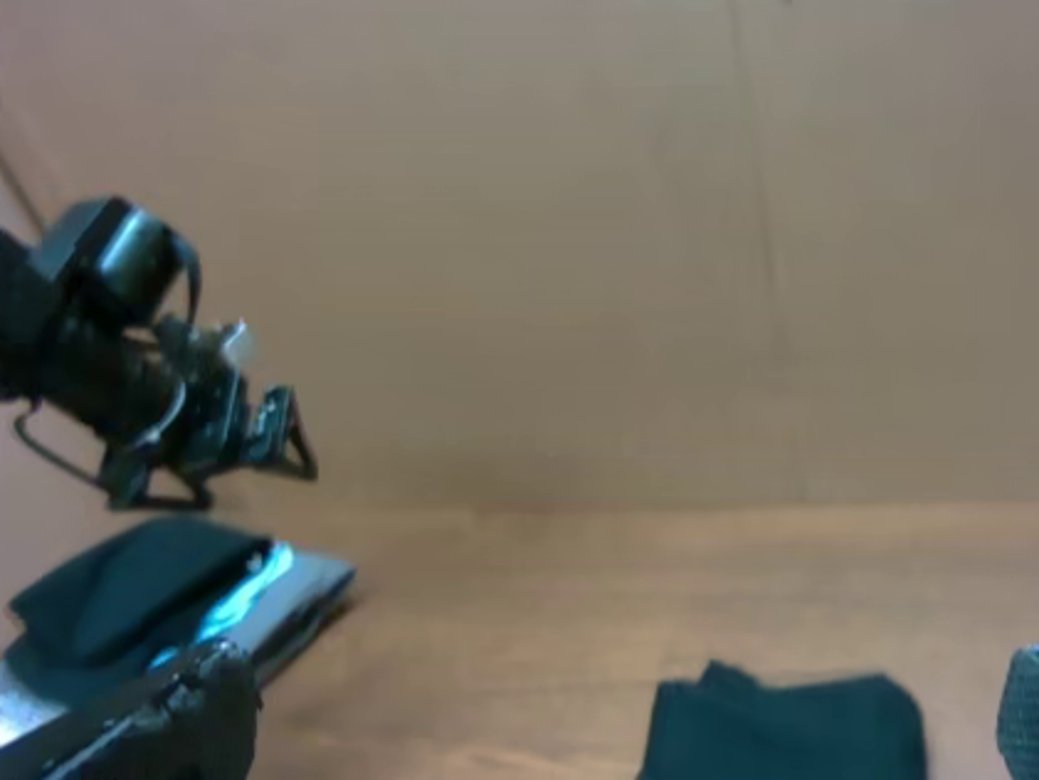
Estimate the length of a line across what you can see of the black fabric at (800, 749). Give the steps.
Actual span ≈ 19.2 cm
Edge pixels: (647, 749), (924, 749)
Span in pixels = 924 − 647 = 277 px
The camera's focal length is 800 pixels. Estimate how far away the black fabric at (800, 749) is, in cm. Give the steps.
Depth = focal length × actual span ÷ span in pixels = 800 × 19.2 ÷ 277 = 55.5 cm
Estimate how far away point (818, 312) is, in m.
0.81
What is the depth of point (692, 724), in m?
0.59
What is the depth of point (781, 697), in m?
0.59
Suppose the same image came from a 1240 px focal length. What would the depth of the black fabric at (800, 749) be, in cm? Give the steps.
Depth = focal length × actual span ÷ span in pixels = 1240 × 19.2 ÷ 277 = 85.9 cm
